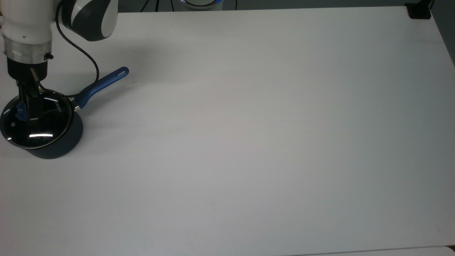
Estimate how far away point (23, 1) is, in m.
0.56
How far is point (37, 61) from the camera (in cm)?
64.5
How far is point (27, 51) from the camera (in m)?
0.62
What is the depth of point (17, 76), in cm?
66.1
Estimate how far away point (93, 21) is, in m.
0.64
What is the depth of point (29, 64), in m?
0.67
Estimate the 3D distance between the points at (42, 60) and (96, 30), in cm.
12.9
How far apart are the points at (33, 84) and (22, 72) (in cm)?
3.7
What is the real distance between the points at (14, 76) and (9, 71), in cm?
1.3
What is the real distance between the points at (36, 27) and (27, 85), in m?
0.14
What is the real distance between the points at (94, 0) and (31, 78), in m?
0.21
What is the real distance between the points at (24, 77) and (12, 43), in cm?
8.2
